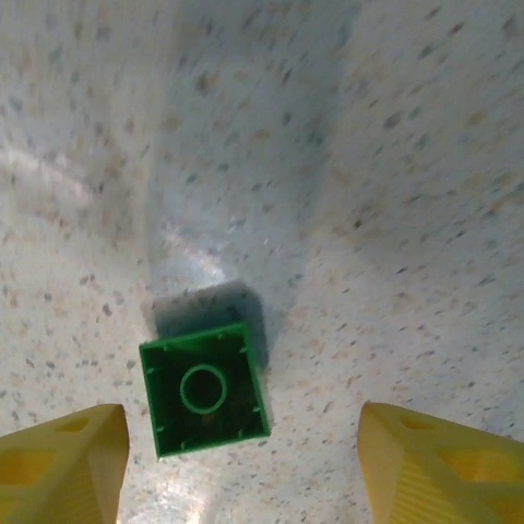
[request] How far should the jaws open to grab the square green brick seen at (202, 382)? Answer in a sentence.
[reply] Width-wise, the square green brick seen at (202, 382) comes in at 31 mm.
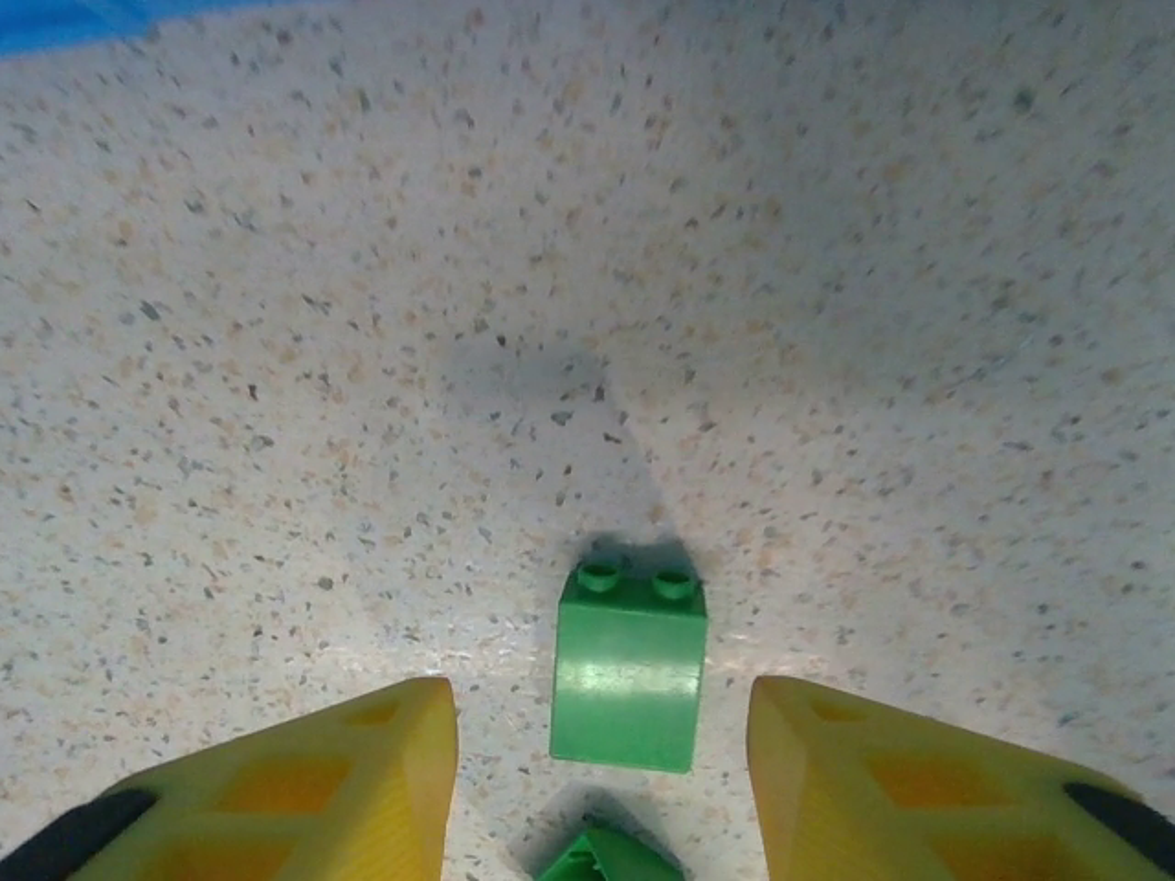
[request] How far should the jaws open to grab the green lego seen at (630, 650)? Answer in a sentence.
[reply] Width-wise, the green lego seen at (630, 650) comes in at 30 mm.
